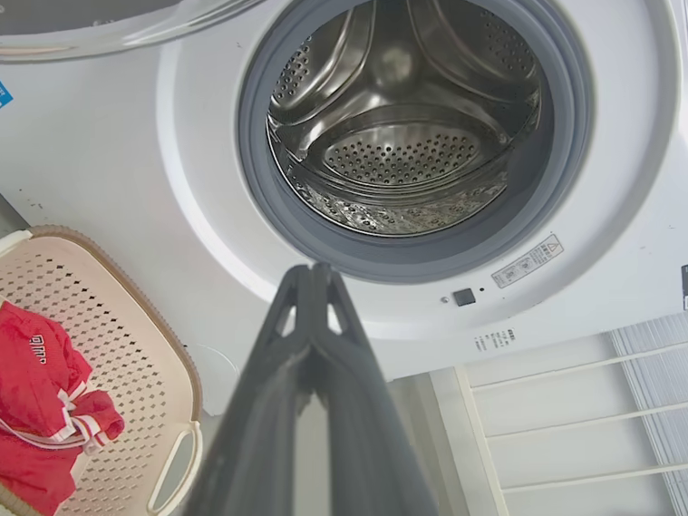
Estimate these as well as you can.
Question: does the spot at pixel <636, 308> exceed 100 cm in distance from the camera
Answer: No

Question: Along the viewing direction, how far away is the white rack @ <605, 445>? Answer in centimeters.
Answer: 183.1 cm

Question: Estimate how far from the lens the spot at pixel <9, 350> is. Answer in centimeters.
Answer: 43.5 cm

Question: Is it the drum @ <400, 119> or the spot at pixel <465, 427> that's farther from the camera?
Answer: The spot at pixel <465, 427>

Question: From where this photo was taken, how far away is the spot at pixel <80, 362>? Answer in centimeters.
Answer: 55.1 cm

